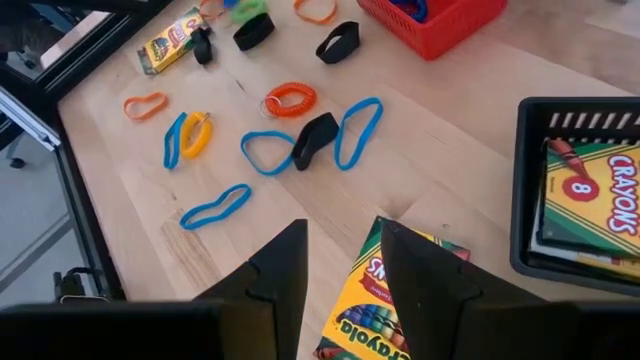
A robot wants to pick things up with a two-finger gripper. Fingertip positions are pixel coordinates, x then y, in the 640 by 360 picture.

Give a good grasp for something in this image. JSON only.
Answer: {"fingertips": [[325, 32], [365, 62]]}

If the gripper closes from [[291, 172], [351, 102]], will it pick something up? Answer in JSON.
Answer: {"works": true}

